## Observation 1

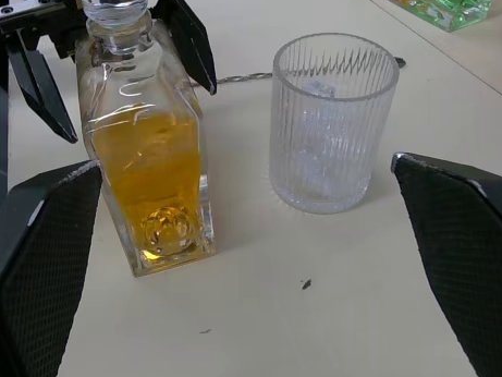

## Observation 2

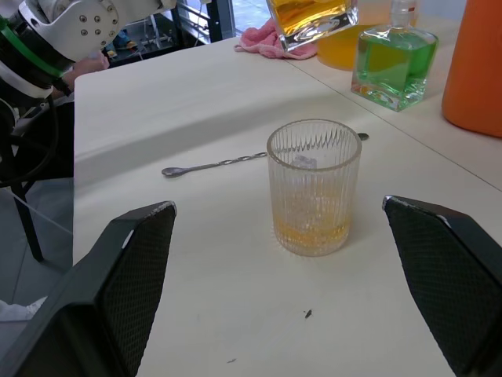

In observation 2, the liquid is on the right.
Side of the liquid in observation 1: left.
